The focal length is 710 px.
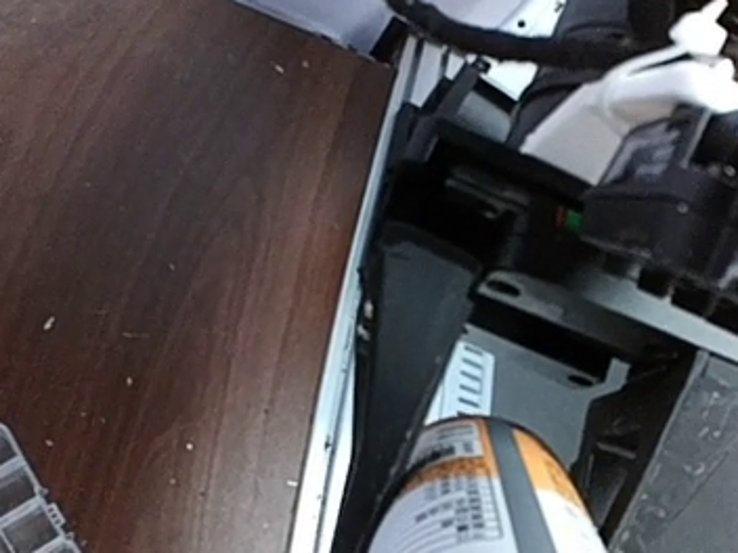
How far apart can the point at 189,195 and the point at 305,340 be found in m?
0.14

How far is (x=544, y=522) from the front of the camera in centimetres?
11.3

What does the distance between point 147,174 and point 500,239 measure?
406 millimetres

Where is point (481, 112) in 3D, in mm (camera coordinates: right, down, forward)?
(72, -110, 456)

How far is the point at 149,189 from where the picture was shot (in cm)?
49.7

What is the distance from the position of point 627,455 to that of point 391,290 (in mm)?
76

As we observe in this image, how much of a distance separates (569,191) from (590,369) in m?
0.06

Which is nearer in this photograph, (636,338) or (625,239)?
(625,239)

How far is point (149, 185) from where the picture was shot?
19.65 inches

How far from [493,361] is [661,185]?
18.13 inches

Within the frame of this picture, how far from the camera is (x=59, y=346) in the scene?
16.37 inches

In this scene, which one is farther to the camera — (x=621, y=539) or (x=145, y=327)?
(x=145, y=327)

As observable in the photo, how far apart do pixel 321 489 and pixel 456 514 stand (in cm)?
33.2

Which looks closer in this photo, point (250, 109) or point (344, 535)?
point (344, 535)

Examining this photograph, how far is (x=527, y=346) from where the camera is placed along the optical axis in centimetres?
18.9

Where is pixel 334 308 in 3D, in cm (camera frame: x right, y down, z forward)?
(-2.5, 2.3, 50.8)

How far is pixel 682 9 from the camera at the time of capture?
6.06 inches

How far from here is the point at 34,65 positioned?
0.51 m

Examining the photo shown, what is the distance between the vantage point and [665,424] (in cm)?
14.3

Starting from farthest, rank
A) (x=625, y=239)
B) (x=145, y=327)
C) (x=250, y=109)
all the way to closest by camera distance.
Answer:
(x=250, y=109) > (x=145, y=327) > (x=625, y=239)

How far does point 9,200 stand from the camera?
0.45 meters

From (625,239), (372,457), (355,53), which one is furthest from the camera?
(355,53)

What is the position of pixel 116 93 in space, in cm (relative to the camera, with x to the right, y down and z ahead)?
(-20.3, -14.4, 52.8)
